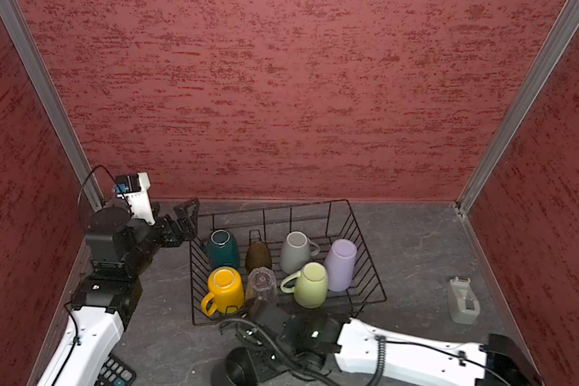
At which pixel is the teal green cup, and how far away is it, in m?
(222, 248), 0.951 m
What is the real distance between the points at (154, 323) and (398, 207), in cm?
82.7
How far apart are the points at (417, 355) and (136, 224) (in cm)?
42.6
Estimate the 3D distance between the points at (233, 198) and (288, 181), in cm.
19.5
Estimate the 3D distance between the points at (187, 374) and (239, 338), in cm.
34.5
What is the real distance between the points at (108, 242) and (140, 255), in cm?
9.4
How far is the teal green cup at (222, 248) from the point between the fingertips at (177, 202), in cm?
22.4
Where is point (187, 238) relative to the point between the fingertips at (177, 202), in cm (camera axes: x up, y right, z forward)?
-7.1, 3.3, -6.2
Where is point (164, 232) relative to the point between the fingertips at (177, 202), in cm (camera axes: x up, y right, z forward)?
-6.0, -0.4, -8.3
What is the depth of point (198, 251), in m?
1.021
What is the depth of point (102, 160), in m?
1.153
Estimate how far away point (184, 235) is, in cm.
69.5
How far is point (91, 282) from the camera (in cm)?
57.2
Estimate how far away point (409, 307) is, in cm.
100.6
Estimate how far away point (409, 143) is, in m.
1.101
